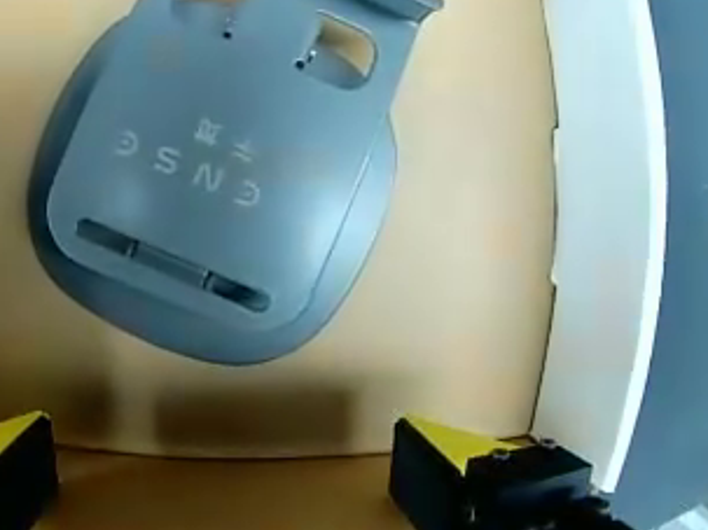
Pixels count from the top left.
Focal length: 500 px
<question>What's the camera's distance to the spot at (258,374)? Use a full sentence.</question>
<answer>The picture puts the spot at (258,374) at a depth of 11.6 centimeters.</answer>
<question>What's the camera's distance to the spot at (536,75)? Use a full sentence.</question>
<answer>The picture puts the spot at (536,75) at a depth of 12.3 centimeters.</answer>
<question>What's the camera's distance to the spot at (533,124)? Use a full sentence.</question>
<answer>The picture puts the spot at (533,124) at a depth of 12.5 centimeters.</answer>
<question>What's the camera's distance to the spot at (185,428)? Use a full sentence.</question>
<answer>The picture puts the spot at (185,428) at a depth of 11.4 centimeters.</answer>
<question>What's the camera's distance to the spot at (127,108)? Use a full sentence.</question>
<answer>The picture puts the spot at (127,108) at a depth of 8.0 centimeters.</answer>
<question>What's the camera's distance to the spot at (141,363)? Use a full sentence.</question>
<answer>The picture puts the spot at (141,363) at a depth of 10.9 centimeters.</answer>
